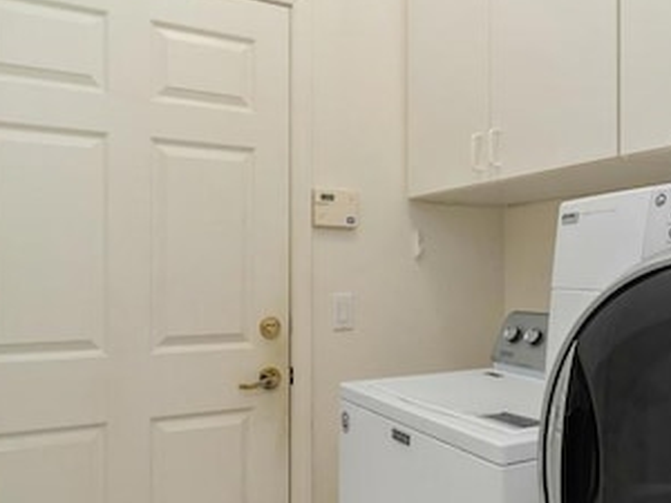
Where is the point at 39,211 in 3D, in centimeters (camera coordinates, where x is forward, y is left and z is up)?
(168, 72, 10)

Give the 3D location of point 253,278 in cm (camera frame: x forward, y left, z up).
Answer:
(190, 23, -8)

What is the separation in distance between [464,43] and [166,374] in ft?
4.06

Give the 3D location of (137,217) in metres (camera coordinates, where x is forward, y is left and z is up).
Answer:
(1.77, 0.51, 0.09)

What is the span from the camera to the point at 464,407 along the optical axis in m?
1.29

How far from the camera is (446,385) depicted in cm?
155

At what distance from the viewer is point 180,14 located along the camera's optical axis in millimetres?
1832

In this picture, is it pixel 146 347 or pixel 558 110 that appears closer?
pixel 558 110

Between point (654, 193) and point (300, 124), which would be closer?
point (654, 193)

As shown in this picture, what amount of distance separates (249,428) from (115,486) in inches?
14.7

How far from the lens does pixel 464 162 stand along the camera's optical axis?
1.80 m

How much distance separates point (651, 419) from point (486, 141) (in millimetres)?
1067

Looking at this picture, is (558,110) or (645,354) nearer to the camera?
(645,354)

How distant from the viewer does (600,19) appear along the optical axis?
53.2 inches

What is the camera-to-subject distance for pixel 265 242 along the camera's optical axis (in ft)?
6.26

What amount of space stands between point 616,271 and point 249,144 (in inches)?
49.3

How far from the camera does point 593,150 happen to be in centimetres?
137

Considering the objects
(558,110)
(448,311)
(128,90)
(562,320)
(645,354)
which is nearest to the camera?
(645,354)

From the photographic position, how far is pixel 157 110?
1799 millimetres

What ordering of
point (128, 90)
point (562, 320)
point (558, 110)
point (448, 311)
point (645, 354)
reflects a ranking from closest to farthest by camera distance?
1. point (645, 354)
2. point (562, 320)
3. point (558, 110)
4. point (128, 90)
5. point (448, 311)

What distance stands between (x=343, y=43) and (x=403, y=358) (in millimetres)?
1019

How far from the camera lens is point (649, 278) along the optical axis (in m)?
0.79

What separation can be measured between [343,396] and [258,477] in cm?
53
